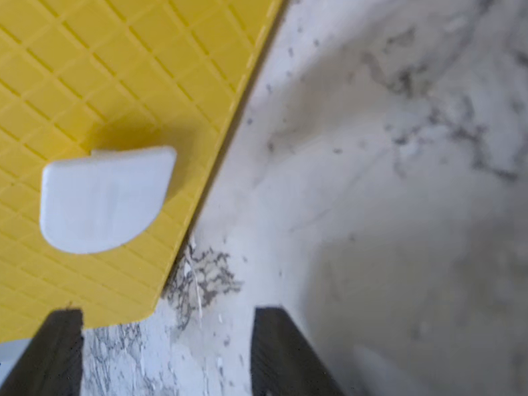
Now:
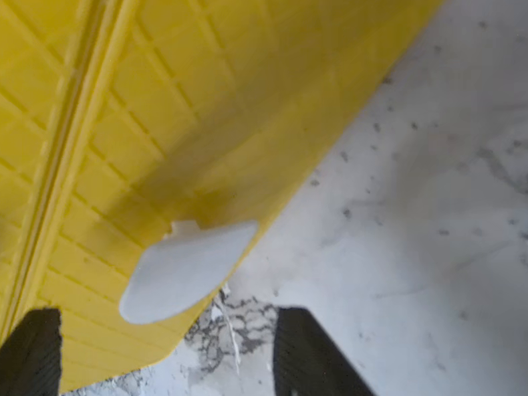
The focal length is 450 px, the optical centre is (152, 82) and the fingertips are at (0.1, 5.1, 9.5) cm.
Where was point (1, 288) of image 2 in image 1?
out of view
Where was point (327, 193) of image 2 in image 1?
[258, 130]
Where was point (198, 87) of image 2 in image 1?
out of view
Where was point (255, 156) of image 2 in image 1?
[153, 77]
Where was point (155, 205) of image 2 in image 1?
[60, 126]
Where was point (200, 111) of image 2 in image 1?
[67, 21]
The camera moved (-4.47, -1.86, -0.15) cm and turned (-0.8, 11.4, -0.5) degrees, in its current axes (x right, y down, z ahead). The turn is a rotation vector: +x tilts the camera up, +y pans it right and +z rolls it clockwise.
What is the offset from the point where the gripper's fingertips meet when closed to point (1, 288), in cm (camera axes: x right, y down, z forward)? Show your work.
Same point in image 1: out of view, so can't triangulate
Depth ≈ 10.2 cm
Right of the camera ≈ -3.4 cm
Down from the camera ≈ 4.4 cm
From the fingertips = (right, down, depth) - fingertips = (-3.4, 4.4, 10.2) - (0.1, 5.1, 9.5) = (-3.5, -0.7, 0.7) cm
If I closed now, would that point be between the fingertips? maybe
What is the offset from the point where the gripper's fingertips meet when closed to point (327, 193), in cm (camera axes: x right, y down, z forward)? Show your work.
Same point in image 1: (258, 130)
Lens distortion: small
Without the rotation = (258, 130) rotated by (0.8, -11.4, 0.5) degrees = (166, 123)
Shift in x = 166 - 327 = -161 px
Pixels from centre = 166 - 152 = 14 px
Depth = (focal length · move right - pixels from centre · move ahead) / shift = (450 · (-4.47) - 14 · (-0.15)) / (-161) = (-2011.5 - (-2.1)) / (-161) = -2009.4 / (-161) = 12.5 cm
Right of the camera ≈ 4.9 cm
Down from the camera ≈ 2.9 cm
From the fingertips = (right, down, depth) - fingertips = (4.9, 2.9, 12.5) - (0.1, 5.1, 9.5) = (4.8, -2.2, 3.0) cm
If I closed now, would that point be between the fingertips? no
